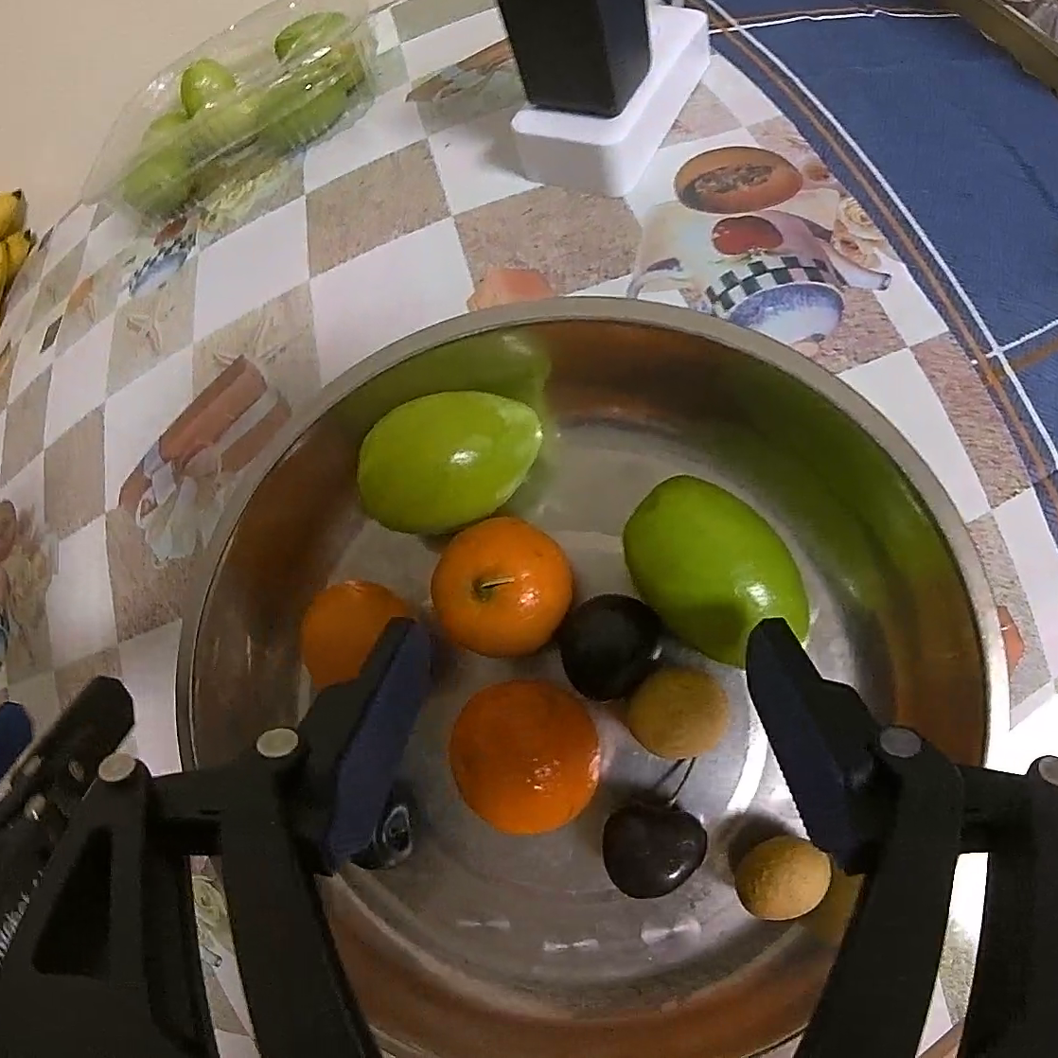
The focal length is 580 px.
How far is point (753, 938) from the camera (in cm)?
12.4
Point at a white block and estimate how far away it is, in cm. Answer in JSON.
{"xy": [588, 154], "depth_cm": 18.8}
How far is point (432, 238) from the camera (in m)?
0.211
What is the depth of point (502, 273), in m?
0.201
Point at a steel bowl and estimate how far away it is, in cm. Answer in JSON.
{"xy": [493, 944], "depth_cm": 13.4}
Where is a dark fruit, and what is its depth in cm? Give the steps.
Position in the image: (609, 637)
Endpoints: (570, 682), (646, 606)
Apparent size = sqrt((646 - 570)^2 + (682 - 606)^2) = 107 px
Real size: about 2.7 cm
Depth = focal length * real size / apparent size = 580 * 2.7 / 107 = 14.6 cm
